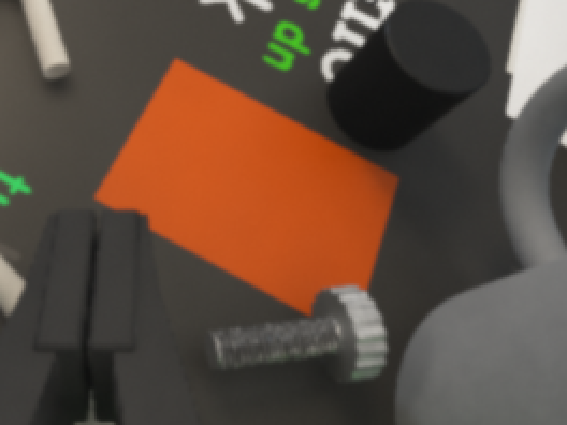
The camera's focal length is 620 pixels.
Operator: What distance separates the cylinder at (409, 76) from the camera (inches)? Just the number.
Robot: 5.9
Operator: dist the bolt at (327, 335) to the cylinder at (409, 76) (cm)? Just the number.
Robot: 6.1
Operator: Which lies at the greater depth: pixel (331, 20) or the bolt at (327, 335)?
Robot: pixel (331, 20)
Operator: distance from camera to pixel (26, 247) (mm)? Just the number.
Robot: 131
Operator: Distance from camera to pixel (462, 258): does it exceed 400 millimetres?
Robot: no
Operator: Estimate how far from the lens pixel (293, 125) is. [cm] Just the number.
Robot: 17.0
